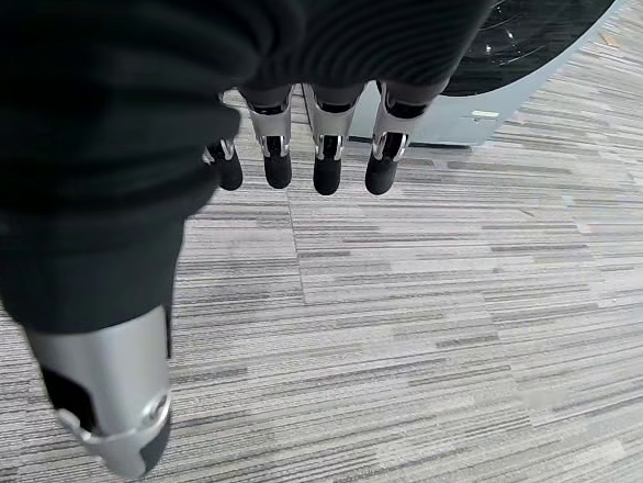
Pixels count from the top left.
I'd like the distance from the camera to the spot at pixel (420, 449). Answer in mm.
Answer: 610 mm.
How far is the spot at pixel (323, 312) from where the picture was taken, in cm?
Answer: 68.4 cm.
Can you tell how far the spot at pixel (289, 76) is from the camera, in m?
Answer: 0.081 m.
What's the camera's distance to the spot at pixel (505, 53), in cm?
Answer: 78.1 cm.
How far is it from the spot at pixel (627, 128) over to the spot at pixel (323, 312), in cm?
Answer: 150.5 cm.
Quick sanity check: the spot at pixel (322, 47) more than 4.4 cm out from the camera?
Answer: Yes.
